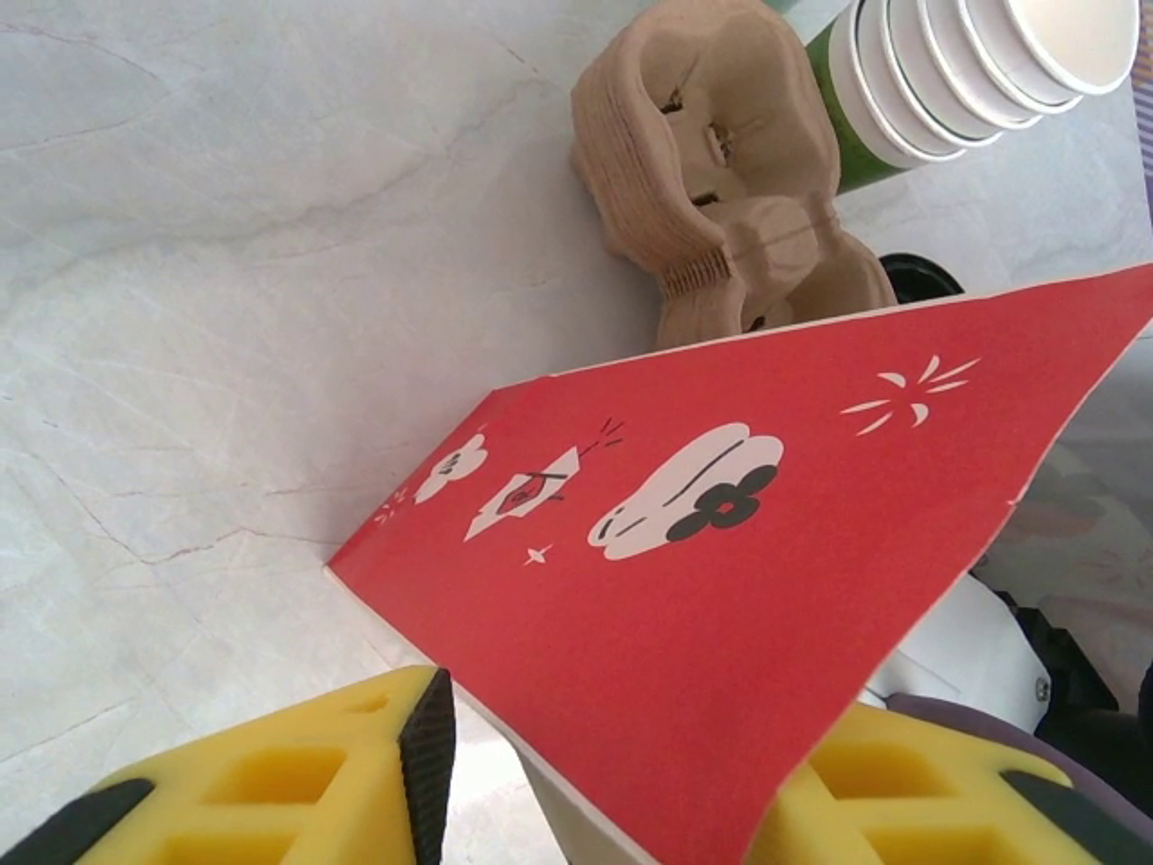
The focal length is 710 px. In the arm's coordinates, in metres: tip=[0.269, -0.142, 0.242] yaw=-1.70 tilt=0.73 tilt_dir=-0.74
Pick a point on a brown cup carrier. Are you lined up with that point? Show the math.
Brown cup carrier: pixel (707, 157)
Going straight down, the gripper lands at: (572, 702)
Error right in the image: about 0.161 m
Error up in the image: about 0.196 m
Image right, in the arm's axes = (cos(yaw), sin(yaw)) = (cos(-1.70), sin(-1.70)) = (-0.129, -0.992)
Image up, in the arm's axes = (-sin(yaw), cos(yaw)) = (0.992, -0.129)
Move = error right * image right + error up * image up = 0.161 * (-0.129, -0.992) + 0.196 * (0.992, -0.129) = (0.174, -0.185) m
New position = tip + move = (0.269, -0.142) + (0.174, -0.185) = (0.443, -0.327) m
Distance to move = sqrt(0.174^2 + (-0.185)^2) = 0.254 m
Lined up (within 0.02 m)? 0.254 >= 0.02, so no
